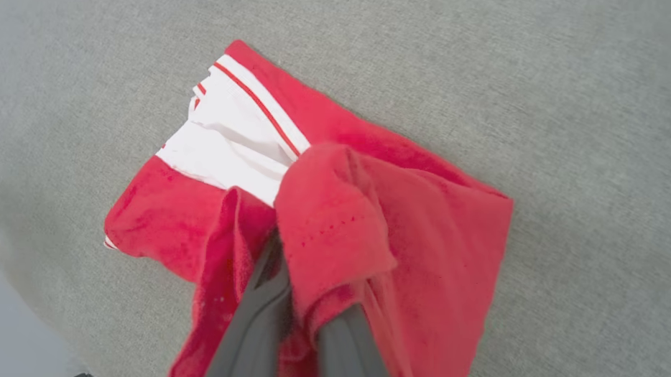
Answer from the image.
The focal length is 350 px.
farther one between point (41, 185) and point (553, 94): point (41, 185)
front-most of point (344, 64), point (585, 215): point (585, 215)
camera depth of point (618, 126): 0.23 meters
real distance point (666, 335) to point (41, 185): 0.46 meters
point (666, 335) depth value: 0.21 meters
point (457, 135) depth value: 0.24 meters
